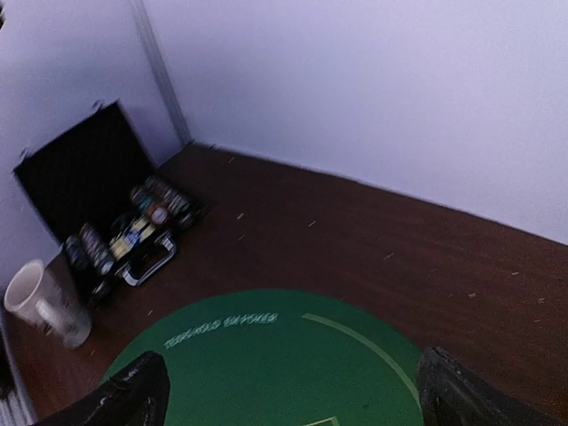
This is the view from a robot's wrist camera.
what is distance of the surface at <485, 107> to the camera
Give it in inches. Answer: The depth of the surface at <485, 107> is 13.6 in.
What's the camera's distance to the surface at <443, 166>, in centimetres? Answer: Relative to the camera, the surface at <443, 166> sits at a depth of 44.4 cm.
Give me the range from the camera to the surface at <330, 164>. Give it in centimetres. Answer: Relative to the camera, the surface at <330, 164> sits at a depth of 59.3 cm.
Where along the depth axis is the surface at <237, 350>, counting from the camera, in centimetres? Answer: From the viewpoint of this photo, the surface at <237, 350> is 35.8 cm away.
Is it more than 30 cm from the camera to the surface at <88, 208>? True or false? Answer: True
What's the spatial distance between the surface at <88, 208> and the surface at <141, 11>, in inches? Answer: The actual distance between the surface at <88, 208> and the surface at <141, 11> is close to 20.5 in.
